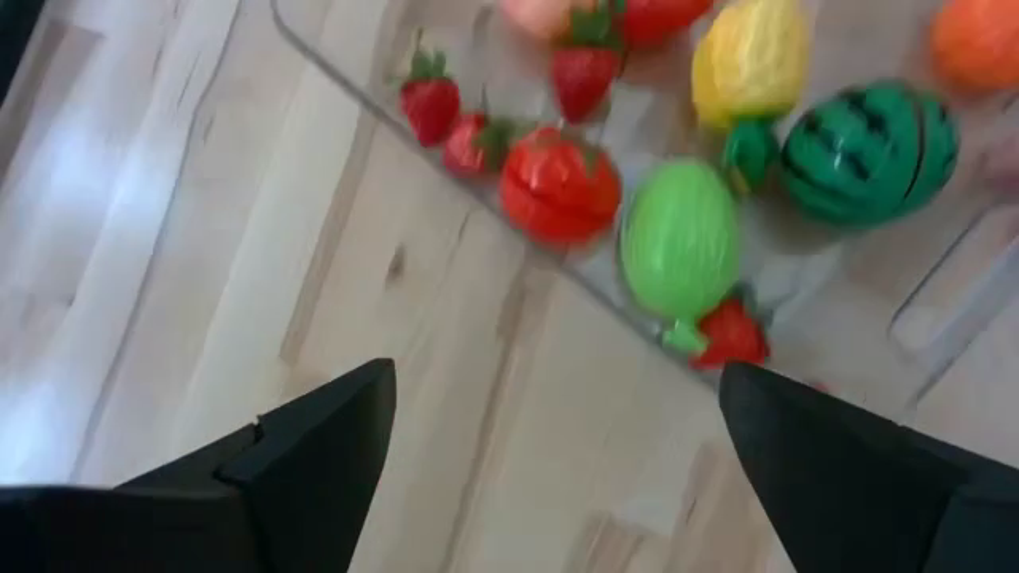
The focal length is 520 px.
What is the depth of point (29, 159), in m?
0.308
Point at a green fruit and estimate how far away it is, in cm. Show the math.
Position in the image: (680, 231)
Edge pixels: (679, 161), (679, 346)
Apparent span = 346 - 161 = 185 px
True span ≈ 8.1 cm
Depth = focal length · true span / apparent span = 520 · 8.1 / 185 = 22.8 cm
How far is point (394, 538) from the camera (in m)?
0.259
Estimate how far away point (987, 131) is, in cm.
24.7
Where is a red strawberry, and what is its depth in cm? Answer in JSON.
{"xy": [737, 343], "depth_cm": 22.0}
